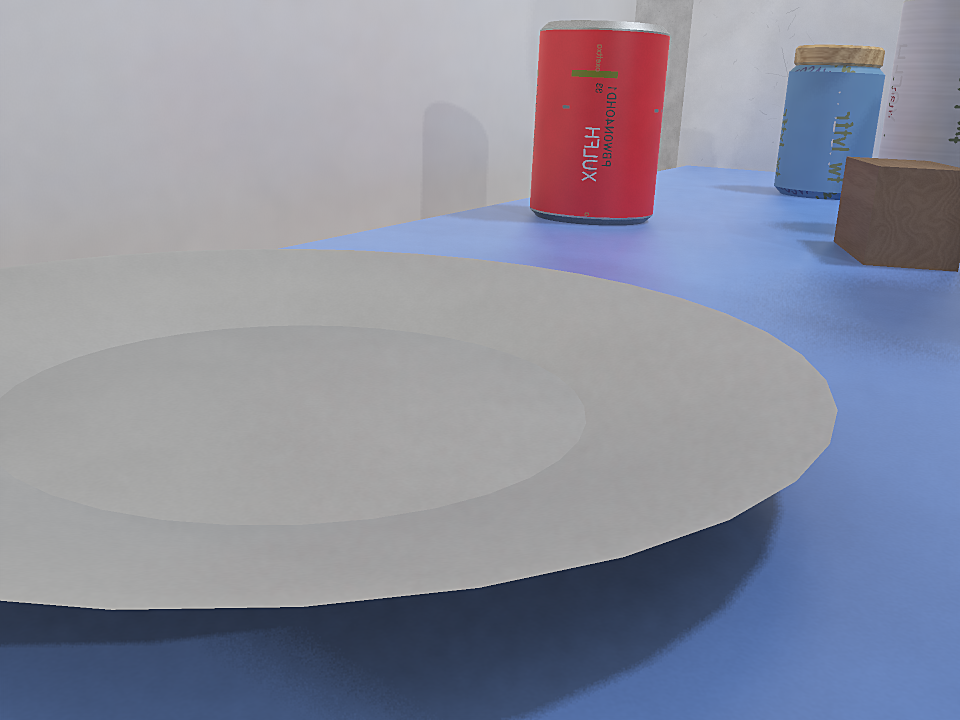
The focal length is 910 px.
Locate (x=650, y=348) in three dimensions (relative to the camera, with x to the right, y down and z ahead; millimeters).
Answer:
(42, -3, 223)

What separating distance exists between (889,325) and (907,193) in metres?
0.136

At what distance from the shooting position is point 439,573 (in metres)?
0.103

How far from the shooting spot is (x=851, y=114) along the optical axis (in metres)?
0.704

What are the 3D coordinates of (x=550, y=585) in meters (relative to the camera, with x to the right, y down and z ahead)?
(0.011, 0.034, 0.136)

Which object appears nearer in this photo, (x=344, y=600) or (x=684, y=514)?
(x=344, y=600)

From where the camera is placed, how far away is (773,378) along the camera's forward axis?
187 millimetres

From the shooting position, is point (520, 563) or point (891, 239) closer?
point (520, 563)

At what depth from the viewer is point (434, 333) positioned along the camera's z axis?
10.10 inches

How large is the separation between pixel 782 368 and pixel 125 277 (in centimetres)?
18.3

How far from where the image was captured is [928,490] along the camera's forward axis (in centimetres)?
17.6

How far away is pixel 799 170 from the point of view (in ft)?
2.389

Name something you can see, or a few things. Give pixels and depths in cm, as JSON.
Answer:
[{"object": "plate", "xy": [368, 425], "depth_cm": 18.5}, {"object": "jar", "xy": [828, 117], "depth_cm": 70.7}]

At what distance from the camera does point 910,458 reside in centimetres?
19.2

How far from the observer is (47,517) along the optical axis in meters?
0.131

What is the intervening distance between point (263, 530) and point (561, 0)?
2.654ft

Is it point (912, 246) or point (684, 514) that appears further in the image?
point (912, 246)

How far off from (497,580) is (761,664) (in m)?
0.042
